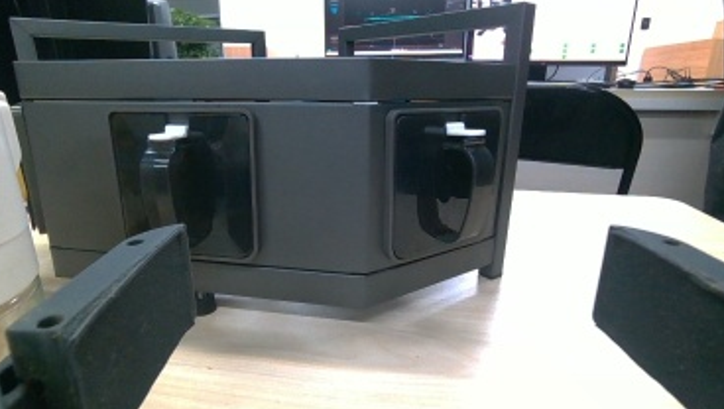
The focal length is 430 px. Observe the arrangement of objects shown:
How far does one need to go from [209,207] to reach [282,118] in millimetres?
61

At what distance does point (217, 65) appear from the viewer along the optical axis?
0.208 meters

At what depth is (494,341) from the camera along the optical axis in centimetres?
22.1

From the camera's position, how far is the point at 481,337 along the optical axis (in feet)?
0.736

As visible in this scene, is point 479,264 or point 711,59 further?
point 711,59

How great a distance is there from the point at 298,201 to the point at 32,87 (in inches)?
6.47

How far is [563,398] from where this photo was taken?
0.592 ft

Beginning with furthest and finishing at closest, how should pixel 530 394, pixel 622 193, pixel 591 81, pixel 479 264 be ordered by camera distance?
pixel 591 81, pixel 622 193, pixel 479 264, pixel 530 394

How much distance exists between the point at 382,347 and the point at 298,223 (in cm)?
7.5

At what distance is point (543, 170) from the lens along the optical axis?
3.362 feet

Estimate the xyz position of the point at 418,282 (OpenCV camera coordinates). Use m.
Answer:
(0.031, 0.043, 0.239)

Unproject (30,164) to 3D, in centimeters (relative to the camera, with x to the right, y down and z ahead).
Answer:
(-20.6, -2.5, 26.0)

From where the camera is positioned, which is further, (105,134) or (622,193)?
(622,193)

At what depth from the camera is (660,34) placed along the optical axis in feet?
11.319

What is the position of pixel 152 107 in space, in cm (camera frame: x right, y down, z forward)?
(-10.7, -5.0, 21.7)

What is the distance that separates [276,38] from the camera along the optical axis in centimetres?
352.1

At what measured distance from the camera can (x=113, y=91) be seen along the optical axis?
22.3 cm

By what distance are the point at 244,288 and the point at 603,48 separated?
1878mm

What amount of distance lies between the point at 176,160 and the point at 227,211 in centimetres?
3.7

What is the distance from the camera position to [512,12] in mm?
246

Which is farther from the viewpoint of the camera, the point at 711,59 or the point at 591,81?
the point at 711,59

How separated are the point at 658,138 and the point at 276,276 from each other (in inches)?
66.60

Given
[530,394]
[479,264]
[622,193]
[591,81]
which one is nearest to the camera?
[530,394]
